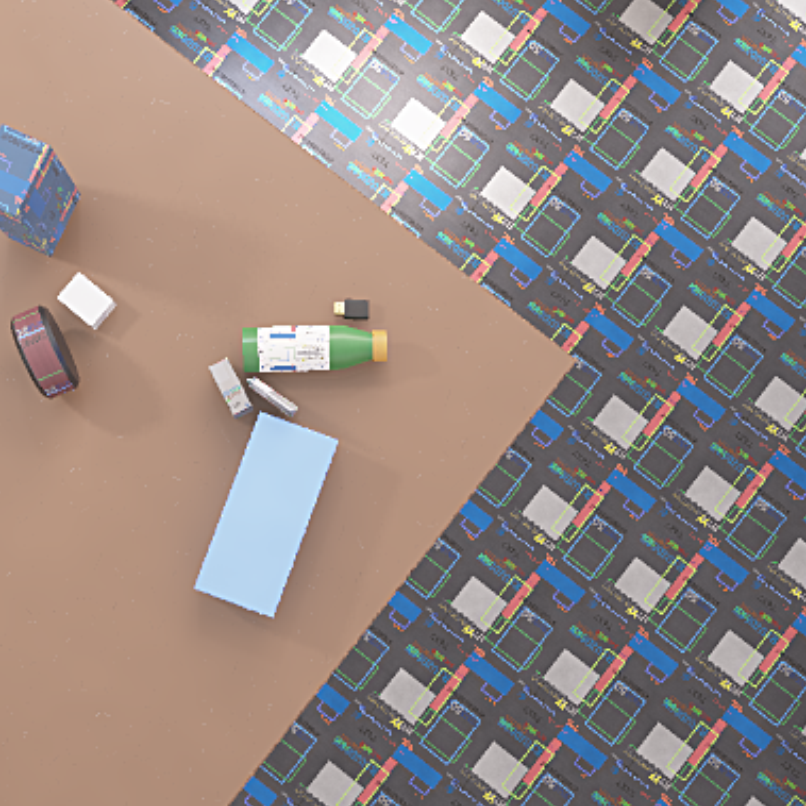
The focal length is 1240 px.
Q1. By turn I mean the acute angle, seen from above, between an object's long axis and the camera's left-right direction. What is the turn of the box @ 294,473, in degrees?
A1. 70

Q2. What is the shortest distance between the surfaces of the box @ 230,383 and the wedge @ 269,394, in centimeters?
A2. 0.7

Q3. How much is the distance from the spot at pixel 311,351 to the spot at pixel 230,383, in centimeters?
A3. 8.2

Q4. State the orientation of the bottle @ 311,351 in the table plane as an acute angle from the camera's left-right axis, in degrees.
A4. 2

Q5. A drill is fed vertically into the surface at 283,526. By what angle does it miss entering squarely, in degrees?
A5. 0

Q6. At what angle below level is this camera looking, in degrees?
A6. 82

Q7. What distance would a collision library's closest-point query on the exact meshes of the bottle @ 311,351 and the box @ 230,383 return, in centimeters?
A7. 0.9

